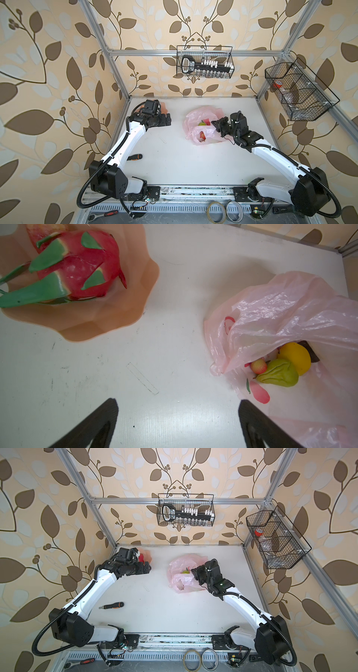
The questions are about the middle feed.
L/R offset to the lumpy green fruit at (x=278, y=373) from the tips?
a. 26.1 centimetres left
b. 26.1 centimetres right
b.

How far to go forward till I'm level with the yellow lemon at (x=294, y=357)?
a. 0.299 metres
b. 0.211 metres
b.

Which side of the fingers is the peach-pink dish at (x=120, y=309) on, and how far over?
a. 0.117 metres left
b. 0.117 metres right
a.

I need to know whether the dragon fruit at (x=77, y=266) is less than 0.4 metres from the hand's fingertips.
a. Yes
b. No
a.

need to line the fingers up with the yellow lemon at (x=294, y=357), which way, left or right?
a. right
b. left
a.

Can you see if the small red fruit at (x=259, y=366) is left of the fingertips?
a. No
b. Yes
a.

